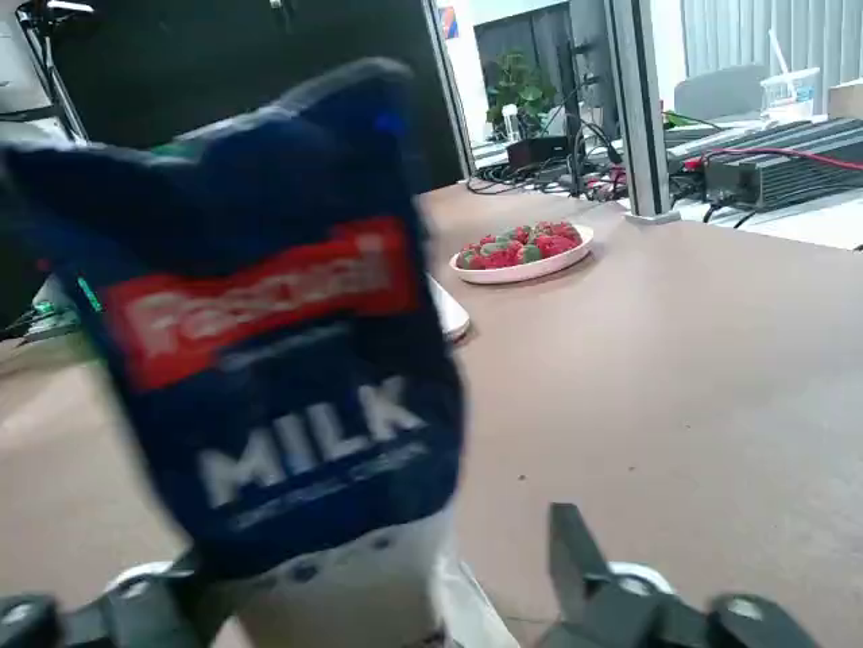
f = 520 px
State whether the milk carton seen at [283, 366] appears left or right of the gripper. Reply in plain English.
For alignment with the milk carton seen at [283, 366], the direction of travel is left.
